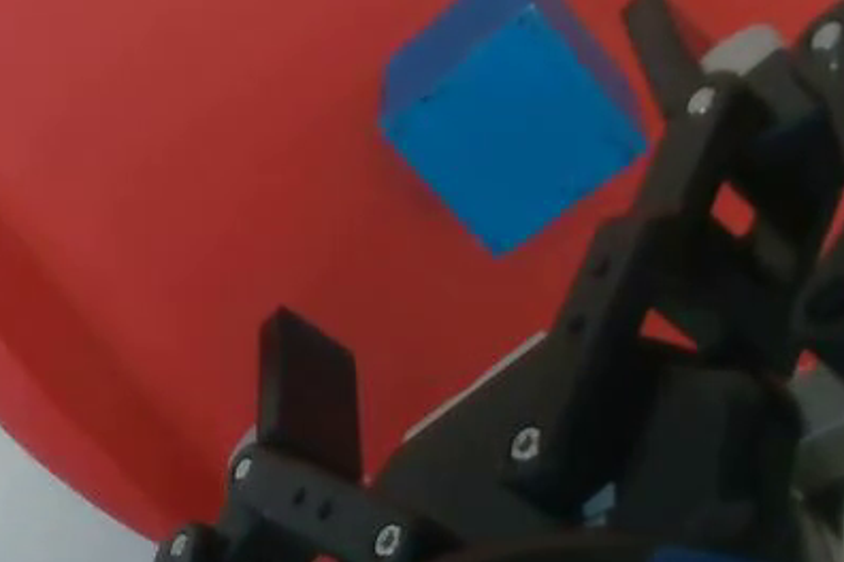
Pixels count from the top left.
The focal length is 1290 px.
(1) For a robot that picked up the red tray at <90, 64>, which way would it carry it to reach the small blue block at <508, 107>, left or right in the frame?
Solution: Right.
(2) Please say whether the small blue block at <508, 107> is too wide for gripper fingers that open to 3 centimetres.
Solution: Yes.
